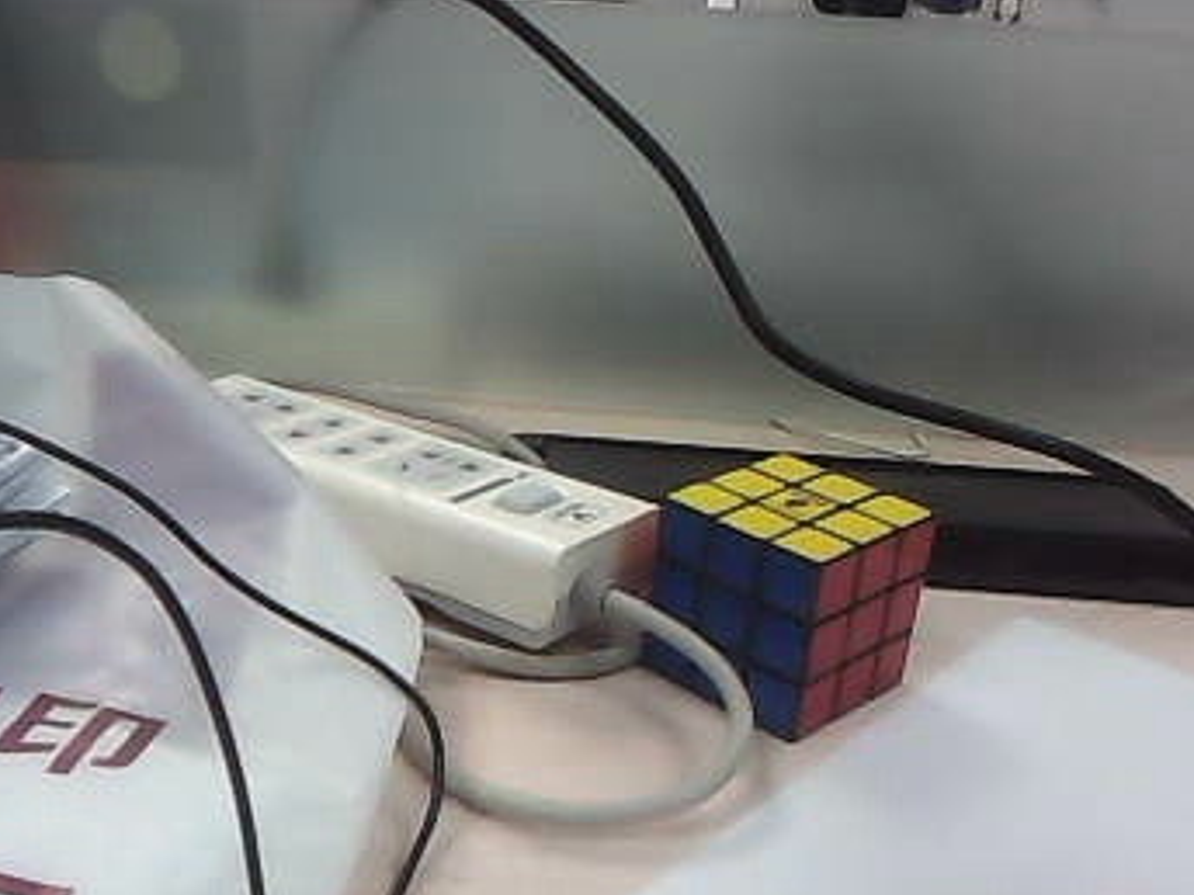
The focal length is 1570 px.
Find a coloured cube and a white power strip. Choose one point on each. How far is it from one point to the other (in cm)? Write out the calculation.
Coloured cube: at (796, 563), depth ≈ 42.8 cm
White power strip: at (511, 546), depth ≈ 46.0 cm
Gap across the image ≈ 7.7 cm
Depth gap = 46.0 - 42.8 = 3.2 cm
Total distance = √(gap across the image² + depth gap²) = √(7.7² + 3.2²) = 8.3 cm
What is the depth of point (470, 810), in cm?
41.1
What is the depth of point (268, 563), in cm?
42.6
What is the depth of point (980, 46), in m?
0.601
